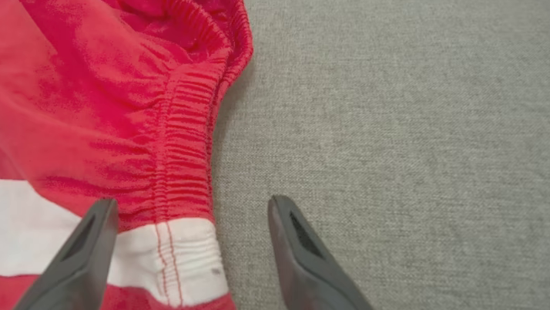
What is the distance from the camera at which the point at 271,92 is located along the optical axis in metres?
0.184

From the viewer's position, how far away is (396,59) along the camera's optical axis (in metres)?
0.201

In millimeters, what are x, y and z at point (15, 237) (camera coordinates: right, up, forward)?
(-98, -31, 125)

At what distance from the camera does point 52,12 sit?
0.160 meters

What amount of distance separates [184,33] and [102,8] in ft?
0.126

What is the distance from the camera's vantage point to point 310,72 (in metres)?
0.194

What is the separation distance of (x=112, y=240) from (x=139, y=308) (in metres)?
0.026

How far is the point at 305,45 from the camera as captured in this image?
21.2cm

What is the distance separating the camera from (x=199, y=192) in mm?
118

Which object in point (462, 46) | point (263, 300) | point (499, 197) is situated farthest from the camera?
point (462, 46)

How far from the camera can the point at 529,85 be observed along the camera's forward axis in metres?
0.187

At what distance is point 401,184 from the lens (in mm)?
148

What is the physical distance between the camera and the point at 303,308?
82mm

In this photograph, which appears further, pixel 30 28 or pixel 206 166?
pixel 30 28

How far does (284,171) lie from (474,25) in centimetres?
14.3

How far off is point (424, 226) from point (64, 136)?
0.128 metres

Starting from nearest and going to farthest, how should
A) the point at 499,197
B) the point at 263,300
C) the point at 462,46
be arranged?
the point at 263,300 < the point at 499,197 < the point at 462,46

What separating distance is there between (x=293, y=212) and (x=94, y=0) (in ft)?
0.450

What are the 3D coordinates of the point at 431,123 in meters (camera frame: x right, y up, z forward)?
(0.063, 0.012, 0.170)

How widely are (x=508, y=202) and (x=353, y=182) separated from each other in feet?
0.171

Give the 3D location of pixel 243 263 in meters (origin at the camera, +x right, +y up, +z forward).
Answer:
(-0.011, -0.037, 0.126)

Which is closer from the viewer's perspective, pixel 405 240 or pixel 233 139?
pixel 405 240

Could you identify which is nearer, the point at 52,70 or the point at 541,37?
the point at 52,70
